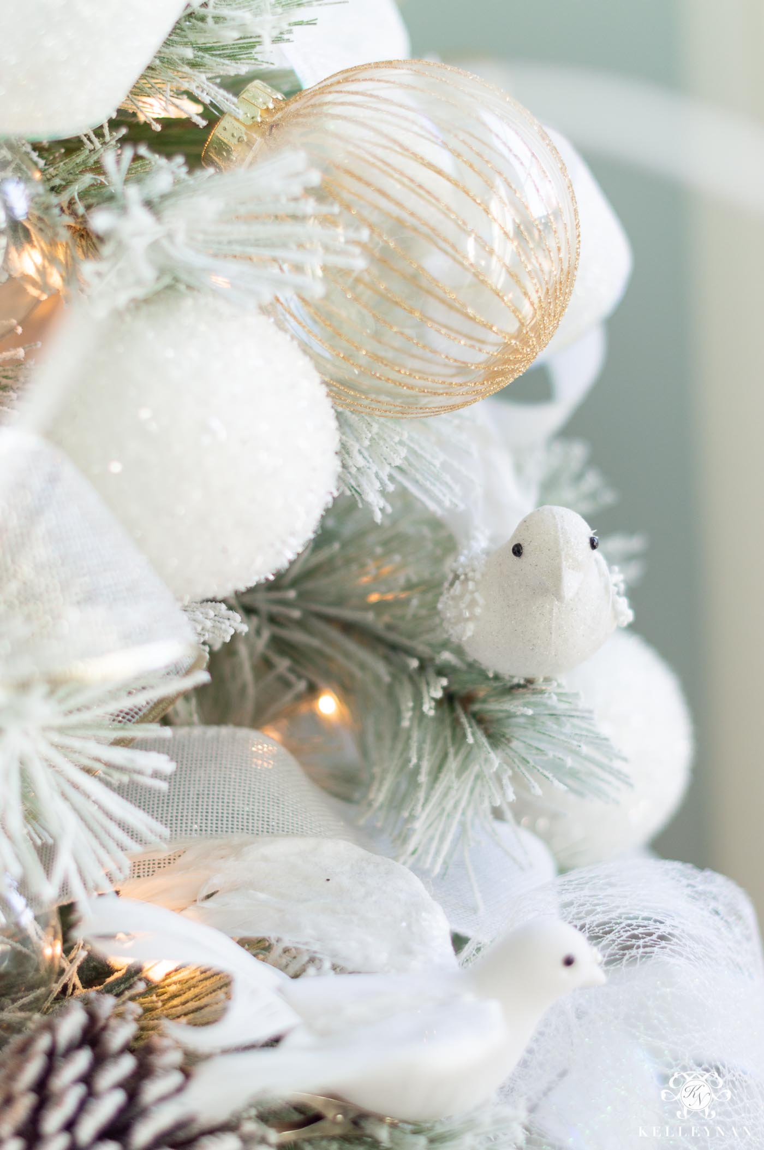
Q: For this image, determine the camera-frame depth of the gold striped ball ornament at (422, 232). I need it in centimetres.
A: 38 cm
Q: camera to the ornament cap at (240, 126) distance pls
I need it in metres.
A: 0.40 m
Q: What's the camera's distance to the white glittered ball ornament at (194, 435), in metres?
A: 0.34 m
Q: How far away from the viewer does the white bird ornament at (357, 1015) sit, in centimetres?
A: 35 cm
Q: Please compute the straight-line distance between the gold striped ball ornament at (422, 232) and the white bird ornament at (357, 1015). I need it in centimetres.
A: 21 cm
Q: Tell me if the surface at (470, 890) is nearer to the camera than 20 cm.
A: no
